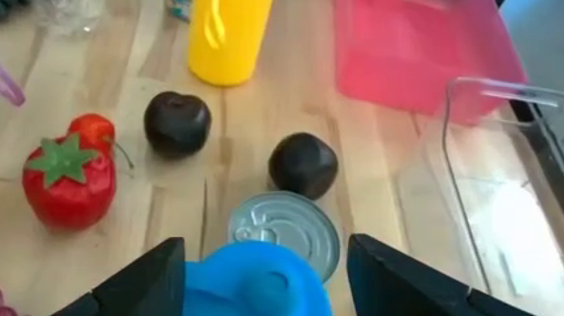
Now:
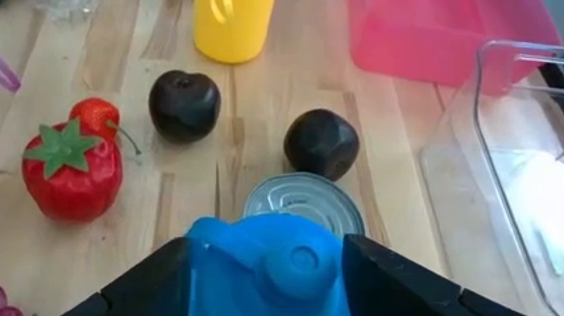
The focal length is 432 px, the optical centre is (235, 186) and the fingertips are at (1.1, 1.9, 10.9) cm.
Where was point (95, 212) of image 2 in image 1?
[90, 221]
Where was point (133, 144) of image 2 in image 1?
[127, 158]
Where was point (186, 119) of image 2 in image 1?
[178, 137]
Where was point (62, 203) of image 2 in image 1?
[59, 211]
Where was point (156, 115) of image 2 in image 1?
[150, 132]
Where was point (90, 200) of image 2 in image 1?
[85, 210]
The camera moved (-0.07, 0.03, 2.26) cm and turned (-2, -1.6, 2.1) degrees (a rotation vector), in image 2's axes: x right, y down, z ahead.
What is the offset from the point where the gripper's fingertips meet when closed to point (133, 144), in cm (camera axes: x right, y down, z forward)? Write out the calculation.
In image 1: (127, 158)
Lens distortion: small
With the camera's turn undone = (127, 158) rotated by (2, 1.6, -2.1) degrees = (138, 147)
Parallax in x = 138 - 133 = 5 px, too small to triangulate
Depth ≈ 34.9 cm
Right of the camera = (x - centre x) · depth / focal length = (133 - 235) · 34.9 / 432 = -8.2 cm
Down from the camera = (y - centre y) · depth / focal length = (144 - 186) · 34.9 / 432 = -3.4 cm
Offset = (right, down, depth) - fingertips = (-8.2, -3.4, 34.9) - (1.1, 1.9, 10.9) = (-9.3, -5.3, 24.0) cm
Between the fingers? no
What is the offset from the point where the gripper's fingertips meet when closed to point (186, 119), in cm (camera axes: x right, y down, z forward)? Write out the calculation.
In image 1: (178, 137)
Lens distortion: small
With the camera's turn undone = (178, 137) rotated by (2, 1.6, -2.1) degrees = (188, 124)
Parallax in y = 124 - 119 = 5 px, too small to triangulate
Depth ≈ 32.4 cm
Right of the camera = (x - centre x) · depth / focal length = (186 - 235) · 32.4 / 432 = -3.7 cm
Down from the camera = (y - centre y) · depth / focal length = (119 - 186) · 32.4 / 432 = -5.0 cm
Offset = (right, down, depth) - fingertips = (-3.7, -5.0, 32.4) - (1.1, 1.9, 10.9) = (-4.8, -6.9, 21.5) cm
Between the fingers? no
